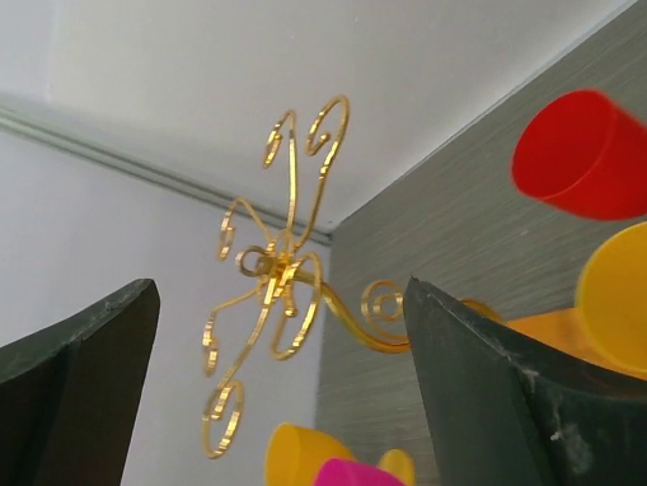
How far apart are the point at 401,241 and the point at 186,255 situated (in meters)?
0.403

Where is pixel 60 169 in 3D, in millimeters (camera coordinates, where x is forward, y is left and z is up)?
(873, 480, 134)

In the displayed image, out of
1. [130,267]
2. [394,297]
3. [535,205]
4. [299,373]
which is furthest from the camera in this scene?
[299,373]

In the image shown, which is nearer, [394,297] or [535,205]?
[535,205]

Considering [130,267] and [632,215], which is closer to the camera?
[632,215]

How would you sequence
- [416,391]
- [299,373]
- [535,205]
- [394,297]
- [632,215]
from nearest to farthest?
[632,215] < [535,205] < [416,391] < [394,297] < [299,373]

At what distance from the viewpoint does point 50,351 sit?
8.8 cm

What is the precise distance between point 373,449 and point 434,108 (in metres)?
0.502

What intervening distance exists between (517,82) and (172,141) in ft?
1.884

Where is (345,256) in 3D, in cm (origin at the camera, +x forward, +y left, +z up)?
(97.9, -4.1, -2.5)

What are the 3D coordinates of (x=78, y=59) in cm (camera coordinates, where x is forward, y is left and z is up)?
(73.6, 37.9, 28.4)

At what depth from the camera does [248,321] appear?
95.1 centimetres

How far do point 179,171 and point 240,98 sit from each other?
253 mm

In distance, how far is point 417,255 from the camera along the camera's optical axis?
0.768 metres

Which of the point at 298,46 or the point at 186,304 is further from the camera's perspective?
the point at 186,304

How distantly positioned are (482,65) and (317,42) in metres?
0.225

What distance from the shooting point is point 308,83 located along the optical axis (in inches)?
29.08

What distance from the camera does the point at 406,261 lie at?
0.790 m

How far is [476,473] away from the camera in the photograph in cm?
10.0

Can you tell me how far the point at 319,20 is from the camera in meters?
0.643

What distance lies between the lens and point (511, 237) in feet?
2.002

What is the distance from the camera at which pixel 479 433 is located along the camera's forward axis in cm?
9.7

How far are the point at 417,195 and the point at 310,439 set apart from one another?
423 millimetres
